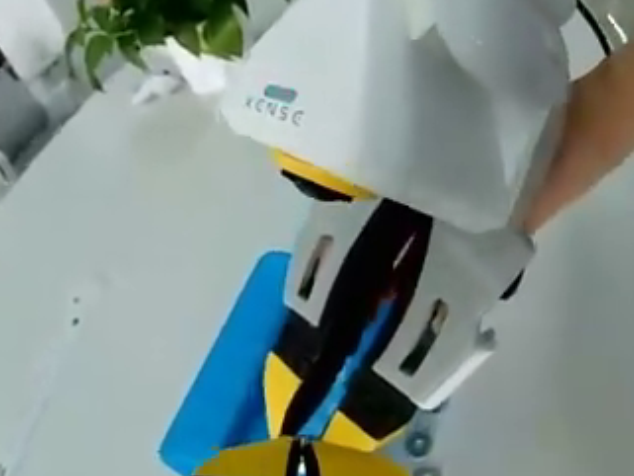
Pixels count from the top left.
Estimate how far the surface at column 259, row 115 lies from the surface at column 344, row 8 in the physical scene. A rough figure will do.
Roughly 3cm.
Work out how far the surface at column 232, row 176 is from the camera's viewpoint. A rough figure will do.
Roughly 50cm.
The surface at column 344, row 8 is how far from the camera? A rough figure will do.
Roughly 8cm.
